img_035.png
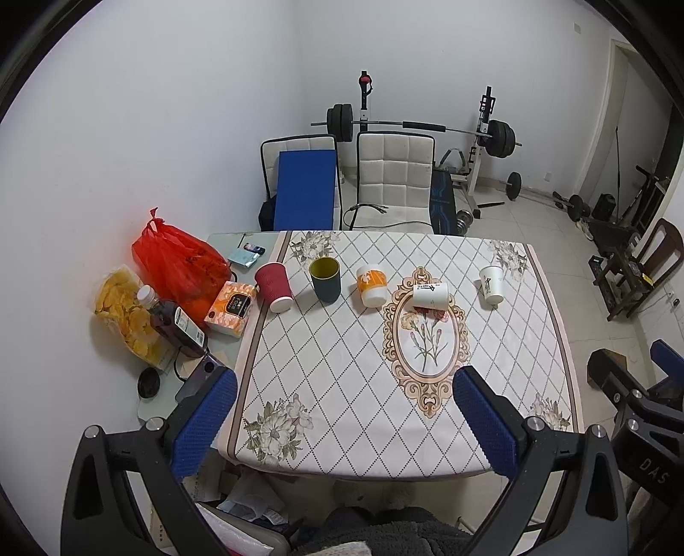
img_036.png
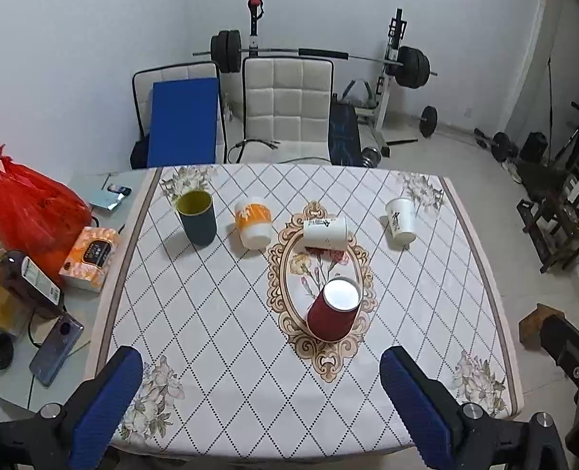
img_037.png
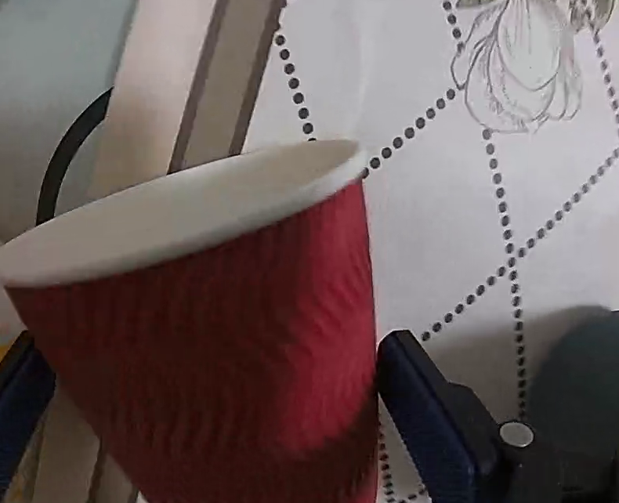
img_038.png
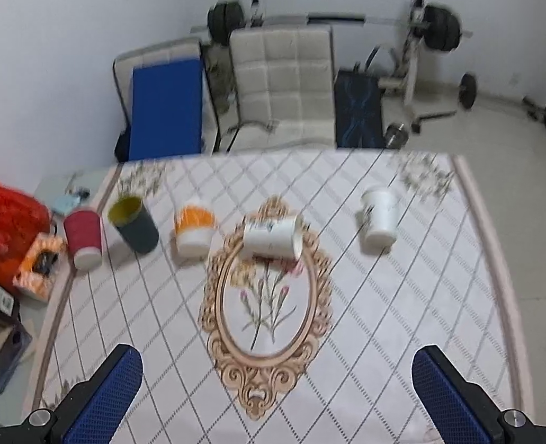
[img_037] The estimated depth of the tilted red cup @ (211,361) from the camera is 7.6 cm.
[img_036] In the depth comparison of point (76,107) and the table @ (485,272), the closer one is the table @ (485,272).
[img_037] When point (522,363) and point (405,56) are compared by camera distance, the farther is point (522,363).
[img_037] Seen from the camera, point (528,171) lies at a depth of 14.7 cm.
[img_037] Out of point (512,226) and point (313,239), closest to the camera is point (313,239).
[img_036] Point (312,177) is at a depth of 78.8 cm.
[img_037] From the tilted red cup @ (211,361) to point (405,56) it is 11.0 cm.
